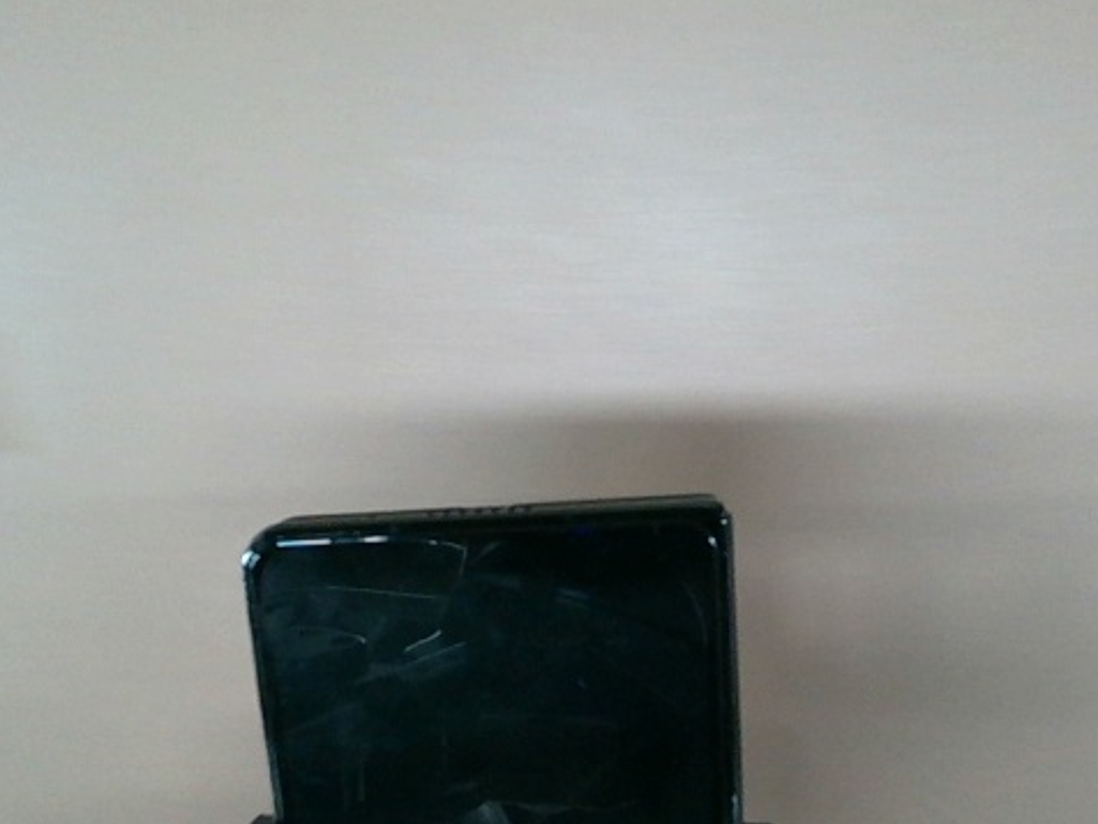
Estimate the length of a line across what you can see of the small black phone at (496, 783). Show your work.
True size ~ 6.9 cm
Endpoints: (275, 793), (738, 774)
Apparent size = sqrt((738 - 275)**2 + (793 - 774)**2) = 463 px
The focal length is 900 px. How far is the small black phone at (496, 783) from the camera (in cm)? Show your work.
Distance from the camera = focal length * true size / apparent size = 900 * 6.9 / 463 = 13.4 cm
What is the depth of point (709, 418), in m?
0.203
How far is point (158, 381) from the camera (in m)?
0.215
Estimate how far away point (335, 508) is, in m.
0.216
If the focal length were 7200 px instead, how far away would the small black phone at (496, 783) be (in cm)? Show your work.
Distance from the camera = focal length * true size / apparent size = 7200 * 6.9 / 463 = 107.3 cm
